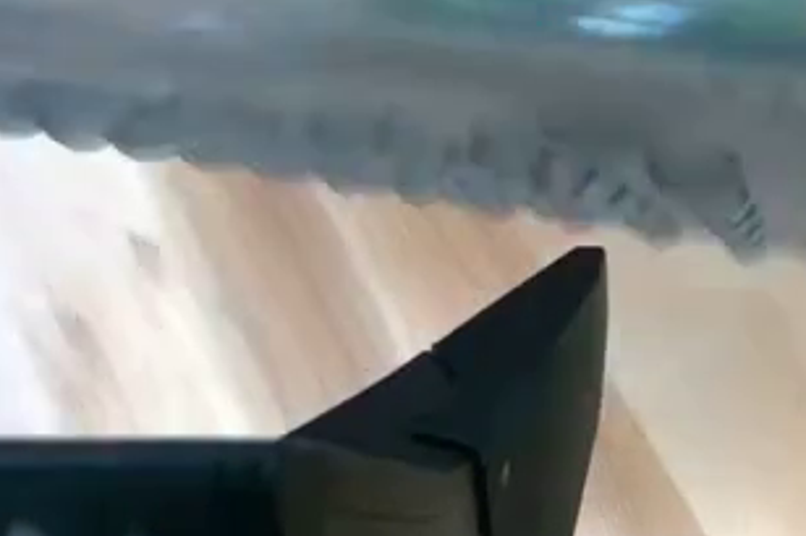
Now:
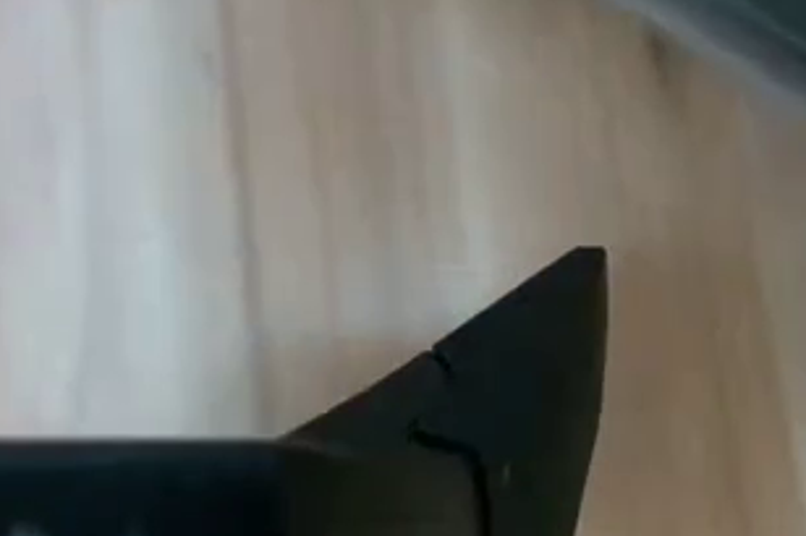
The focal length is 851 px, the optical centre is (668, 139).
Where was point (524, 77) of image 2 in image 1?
[384, 240]
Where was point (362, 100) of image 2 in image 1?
[301, 291]
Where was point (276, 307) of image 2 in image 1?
[295, 423]
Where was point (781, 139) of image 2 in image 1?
[535, 212]
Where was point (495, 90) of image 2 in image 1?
[371, 254]
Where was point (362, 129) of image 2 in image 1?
[307, 307]
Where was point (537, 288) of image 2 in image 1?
on the gripper
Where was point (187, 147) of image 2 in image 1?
[217, 358]
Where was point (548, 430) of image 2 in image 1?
on the gripper
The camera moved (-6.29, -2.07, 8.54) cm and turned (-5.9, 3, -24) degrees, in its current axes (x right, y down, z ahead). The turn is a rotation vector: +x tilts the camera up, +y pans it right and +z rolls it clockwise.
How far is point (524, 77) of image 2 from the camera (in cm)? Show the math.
Same point in image 1: (384, 240)
Lens distortion: small
Corrected for the turn = (384, 240) rotated by (5.9, -3, 24) degrees = (336, 20)
Disparity in x = 336 − 524 = -188 px
Pixels from centre = 336 − 668 = -332 px
Depth = (focal length × move right − pixels from centre × move ahead) ÷ disparity = (851 × (-6.29) − (-332) × 8.54) ÷ (-188) = (-5352.79 − (-2835.28)) ÷ (-188) = -2517.51 ÷ (-188) = 13.4 cm
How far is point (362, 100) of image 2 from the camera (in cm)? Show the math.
Same point in image 1: (301, 291)
Lens distortion: small
Corrected for the turn = (301, 291) rotated by (5.9, -3, 24) degrees = (237, 33)
Disparity in x = 237 − 362 = -125 px
Pixels from centre = 237 − 668 = -431 px
Depth = (focal length × move right − pixels from centre × move ahead) ÷ disparity = (851 × (-6.29) − (-431) × 8.54) ÷ (-125) = (-5352.79 − (-3680.74)) ÷ (-125) = -1672.05 ÷ (-125) = 13.4 cm
